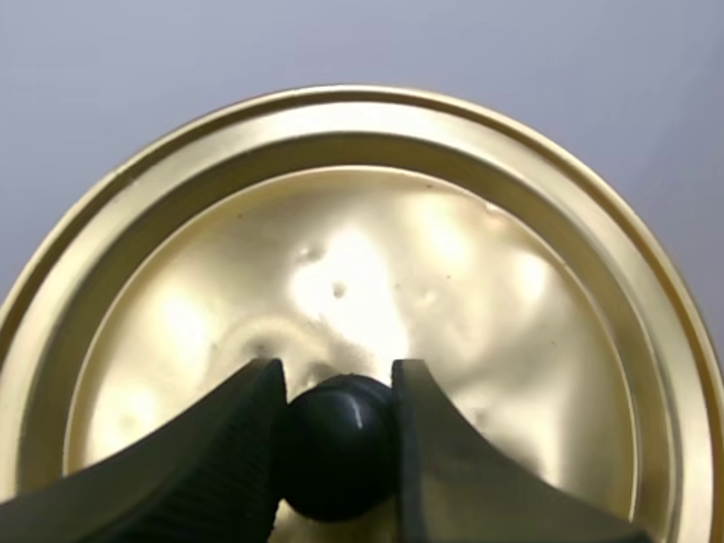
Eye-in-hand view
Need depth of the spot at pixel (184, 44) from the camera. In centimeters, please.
Approx. 31.6 cm.
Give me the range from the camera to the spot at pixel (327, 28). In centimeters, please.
Approx. 33.2 cm.
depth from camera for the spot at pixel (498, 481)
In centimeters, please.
Approx. 7.1 cm.
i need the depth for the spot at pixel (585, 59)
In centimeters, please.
Approx. 38.7 cm.
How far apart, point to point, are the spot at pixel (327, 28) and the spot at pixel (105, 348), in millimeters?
Approx. 240 mm.
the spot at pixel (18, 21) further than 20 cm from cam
Yes.
